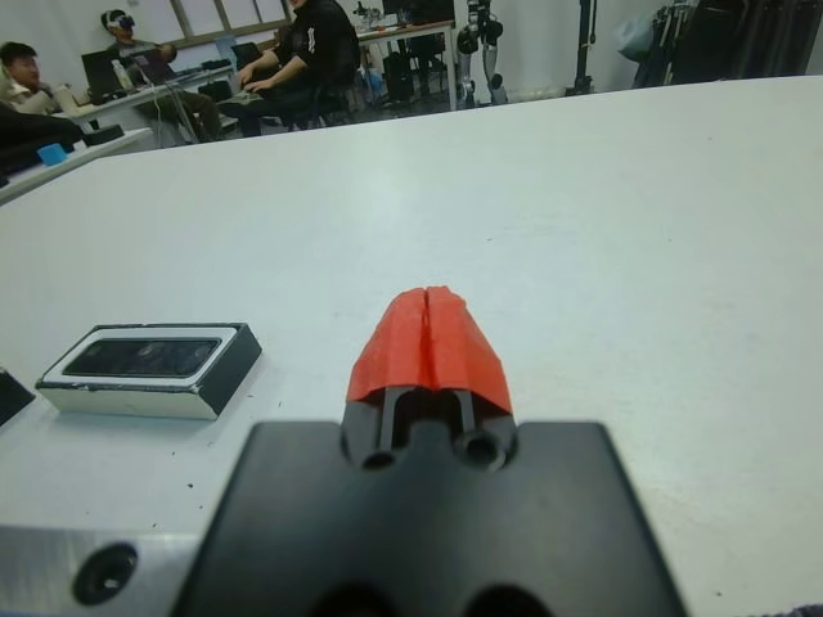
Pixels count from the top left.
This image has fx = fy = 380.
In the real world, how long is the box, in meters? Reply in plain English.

Estimated 0.108 meters.

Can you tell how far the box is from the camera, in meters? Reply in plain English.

Somewhere near 0.184 meters.

